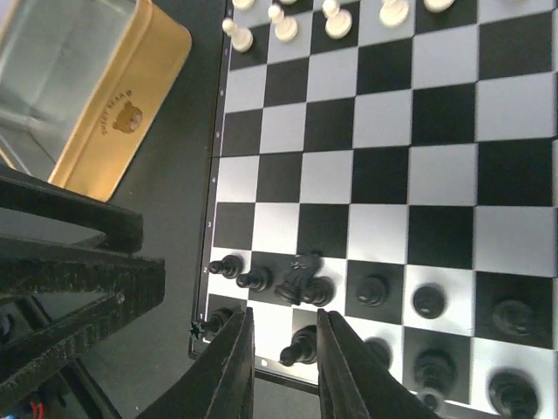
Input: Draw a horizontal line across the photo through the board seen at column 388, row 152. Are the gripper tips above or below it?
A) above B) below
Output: B
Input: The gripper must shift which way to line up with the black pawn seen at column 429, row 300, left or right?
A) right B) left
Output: A
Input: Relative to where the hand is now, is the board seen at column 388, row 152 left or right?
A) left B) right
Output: B
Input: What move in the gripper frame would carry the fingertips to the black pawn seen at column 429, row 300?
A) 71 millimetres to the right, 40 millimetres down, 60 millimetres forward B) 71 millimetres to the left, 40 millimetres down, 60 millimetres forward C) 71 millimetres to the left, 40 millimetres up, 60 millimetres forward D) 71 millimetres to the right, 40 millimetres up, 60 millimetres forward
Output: A
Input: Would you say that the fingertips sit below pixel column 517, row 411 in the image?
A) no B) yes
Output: A
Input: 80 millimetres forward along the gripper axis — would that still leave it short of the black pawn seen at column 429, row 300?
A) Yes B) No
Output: B
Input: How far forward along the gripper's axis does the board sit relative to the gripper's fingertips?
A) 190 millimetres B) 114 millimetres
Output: B
